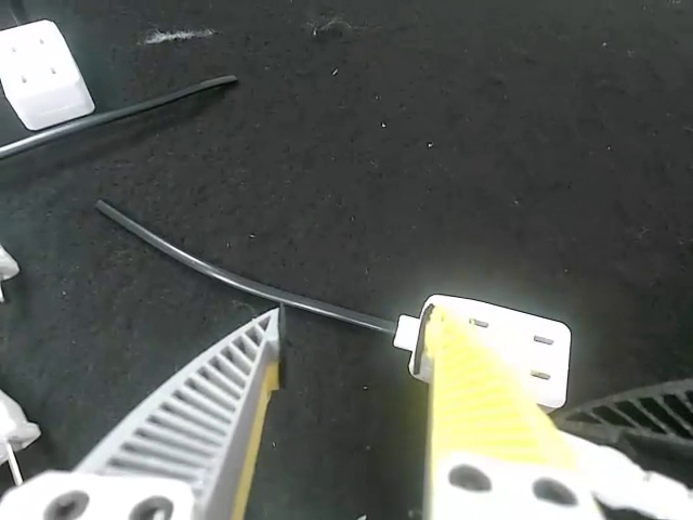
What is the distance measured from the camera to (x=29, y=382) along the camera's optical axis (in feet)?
0.550

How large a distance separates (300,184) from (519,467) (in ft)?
0.525

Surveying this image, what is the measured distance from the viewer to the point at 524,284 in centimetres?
19.4

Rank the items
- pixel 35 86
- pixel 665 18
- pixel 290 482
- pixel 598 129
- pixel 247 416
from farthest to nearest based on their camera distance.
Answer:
pixel 665 18
pixel 598 129
pixel 35 86
pixel 290 482
pixel 247 416

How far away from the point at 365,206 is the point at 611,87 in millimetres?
147

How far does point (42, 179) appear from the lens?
0.682 ft

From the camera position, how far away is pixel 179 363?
0.173 metres

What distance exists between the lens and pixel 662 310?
190 mm

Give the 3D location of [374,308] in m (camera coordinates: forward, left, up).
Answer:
(0.187, -0.015, -0.021)

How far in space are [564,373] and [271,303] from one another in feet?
0.339

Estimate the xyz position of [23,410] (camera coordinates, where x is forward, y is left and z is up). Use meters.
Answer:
(0.163, 0.103, -0.052)

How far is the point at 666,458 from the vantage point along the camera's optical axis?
102 mm

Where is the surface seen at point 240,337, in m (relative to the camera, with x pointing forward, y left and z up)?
(0.111, 0.021, -0.019)

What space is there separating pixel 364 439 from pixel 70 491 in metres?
0.108

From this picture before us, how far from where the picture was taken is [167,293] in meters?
0.186

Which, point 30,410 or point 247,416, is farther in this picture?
point 30,410

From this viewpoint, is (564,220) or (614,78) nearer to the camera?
(564,220)

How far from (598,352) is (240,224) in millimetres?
145

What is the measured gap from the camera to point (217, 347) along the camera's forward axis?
10.7 cm

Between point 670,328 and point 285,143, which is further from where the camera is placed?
point 285,143

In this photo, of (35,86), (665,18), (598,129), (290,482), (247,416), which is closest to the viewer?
(247,416)

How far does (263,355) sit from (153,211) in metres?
0.118

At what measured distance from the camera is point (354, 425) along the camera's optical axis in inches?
6.55
